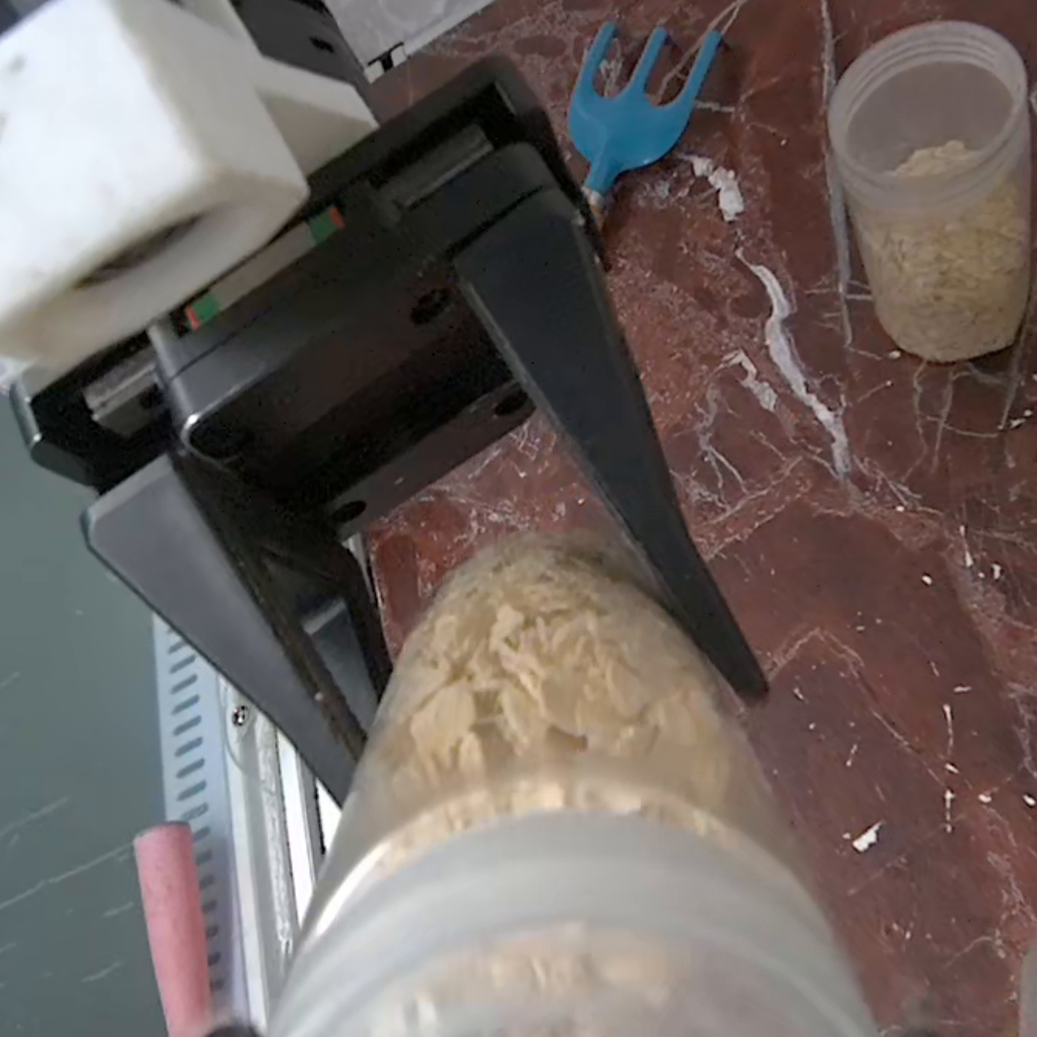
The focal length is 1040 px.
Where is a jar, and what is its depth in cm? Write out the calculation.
Pixel: (926, 106)
Edge pixels: (929, 23), (929, 358)
Size in the image = 358 - 23 = 335 px
Physical size: about 12.4 cm
Distance from the camera = focal length * physical size / size in the image = 1040 * 12.4 / 335 = 38.5 cm
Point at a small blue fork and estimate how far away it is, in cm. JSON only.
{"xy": [627, 132], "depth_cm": 54.9}
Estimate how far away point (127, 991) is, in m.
0.49
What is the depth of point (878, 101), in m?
0.37
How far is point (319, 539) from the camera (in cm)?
20.4
